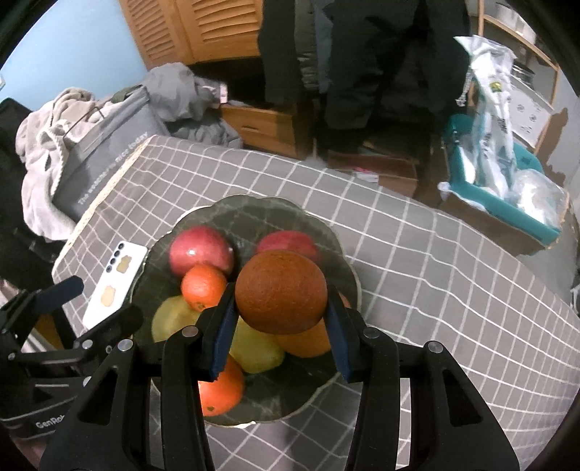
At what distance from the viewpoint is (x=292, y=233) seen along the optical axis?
0.209 metres

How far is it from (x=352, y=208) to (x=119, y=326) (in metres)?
0.258

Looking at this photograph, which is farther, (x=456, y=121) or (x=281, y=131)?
(x=281, y=131)

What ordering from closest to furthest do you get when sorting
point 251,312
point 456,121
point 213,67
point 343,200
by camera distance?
point 251,312
point 343,200
point 456,121
point 213,67

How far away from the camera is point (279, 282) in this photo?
0.307 feet

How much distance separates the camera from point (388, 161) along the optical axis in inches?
23.63

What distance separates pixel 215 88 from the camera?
2.270 ft

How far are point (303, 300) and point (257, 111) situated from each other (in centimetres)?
75.9

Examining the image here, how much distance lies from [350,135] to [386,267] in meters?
0.577

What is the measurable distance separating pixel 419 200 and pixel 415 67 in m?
0.346

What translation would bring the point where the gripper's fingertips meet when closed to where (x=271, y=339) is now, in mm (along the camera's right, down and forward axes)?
(-9, 50, 41)

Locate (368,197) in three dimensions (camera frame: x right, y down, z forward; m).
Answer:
(0.109, -0.046, 0.261)

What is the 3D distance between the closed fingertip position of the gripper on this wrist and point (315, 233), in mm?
105

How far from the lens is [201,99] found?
0.611 meters

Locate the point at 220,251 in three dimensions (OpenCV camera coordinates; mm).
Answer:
(-61, 18, 220)

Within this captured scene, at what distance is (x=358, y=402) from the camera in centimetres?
14.8

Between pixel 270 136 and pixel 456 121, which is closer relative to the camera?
pixel 456 121

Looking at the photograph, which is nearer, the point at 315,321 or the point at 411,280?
the point at 315,321

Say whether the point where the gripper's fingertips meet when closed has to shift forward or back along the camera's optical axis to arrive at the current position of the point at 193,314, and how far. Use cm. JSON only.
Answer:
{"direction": "forward", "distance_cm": 6.1}

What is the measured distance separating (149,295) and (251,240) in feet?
0.462

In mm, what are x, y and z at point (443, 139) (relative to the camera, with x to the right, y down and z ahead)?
(378, -221, 382)

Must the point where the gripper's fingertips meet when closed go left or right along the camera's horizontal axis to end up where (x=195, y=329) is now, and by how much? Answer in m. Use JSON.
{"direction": "left", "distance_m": 0.034}

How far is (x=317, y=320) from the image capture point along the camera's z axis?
97 millimetres

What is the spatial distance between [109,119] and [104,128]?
0.86 inches

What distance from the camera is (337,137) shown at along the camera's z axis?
65.1 cm

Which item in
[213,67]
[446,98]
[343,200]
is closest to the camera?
[343,200]

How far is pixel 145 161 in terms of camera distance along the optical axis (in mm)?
386
